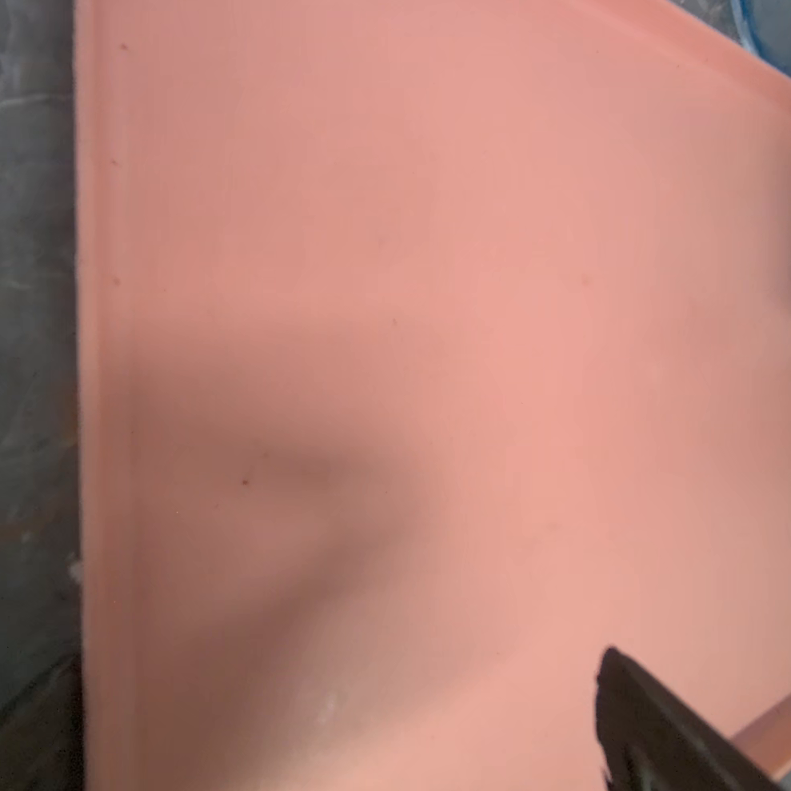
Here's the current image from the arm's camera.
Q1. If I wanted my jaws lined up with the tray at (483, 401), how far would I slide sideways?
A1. Right by 1.5 inches

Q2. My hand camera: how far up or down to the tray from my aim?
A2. Up by 0.6 inches

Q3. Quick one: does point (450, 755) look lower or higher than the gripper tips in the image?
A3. Lower

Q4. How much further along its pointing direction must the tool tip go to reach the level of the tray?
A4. ~2.6 inches

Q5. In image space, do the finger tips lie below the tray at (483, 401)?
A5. Yes

